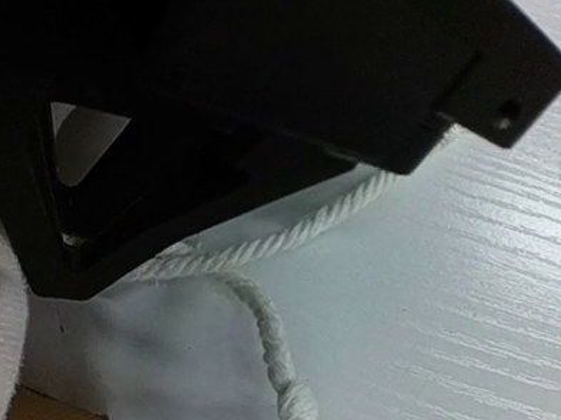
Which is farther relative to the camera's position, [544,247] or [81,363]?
[81,363]

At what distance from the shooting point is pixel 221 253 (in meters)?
0.14

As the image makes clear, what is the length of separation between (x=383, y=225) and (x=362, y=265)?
1.2cm

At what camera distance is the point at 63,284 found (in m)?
0.10

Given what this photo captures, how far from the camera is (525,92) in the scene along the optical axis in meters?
0.05

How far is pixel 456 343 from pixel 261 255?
0.06 metres

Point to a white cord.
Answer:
(270, 339)

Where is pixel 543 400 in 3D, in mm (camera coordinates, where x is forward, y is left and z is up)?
(114, -72, -52)

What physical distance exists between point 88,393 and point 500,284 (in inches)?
5.16

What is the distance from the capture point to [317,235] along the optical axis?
0.13 metres

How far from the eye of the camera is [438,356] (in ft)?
0.40

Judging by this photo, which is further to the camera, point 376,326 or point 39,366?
point 39,366

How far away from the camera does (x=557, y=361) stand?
11.4cm

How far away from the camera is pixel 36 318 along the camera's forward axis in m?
0.15

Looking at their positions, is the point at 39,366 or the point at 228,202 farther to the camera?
the point at 39,366

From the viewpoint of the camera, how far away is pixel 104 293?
0.479 feet

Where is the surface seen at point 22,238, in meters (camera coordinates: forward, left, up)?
(0.085, 0.050, -0.005)

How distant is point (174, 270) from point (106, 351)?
0.04m
